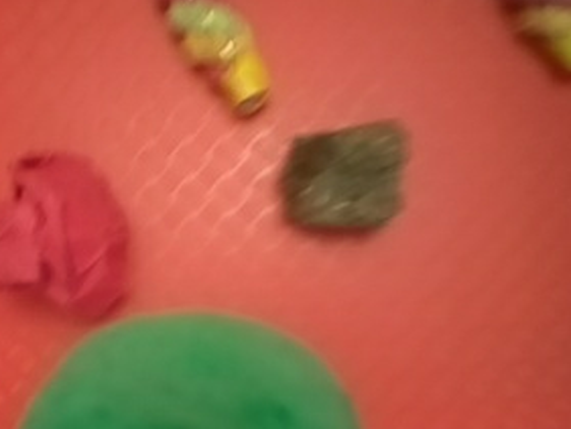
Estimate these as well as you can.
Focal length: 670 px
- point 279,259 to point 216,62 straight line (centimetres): 6.1
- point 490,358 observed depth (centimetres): 21.1
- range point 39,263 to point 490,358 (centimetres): 13.8
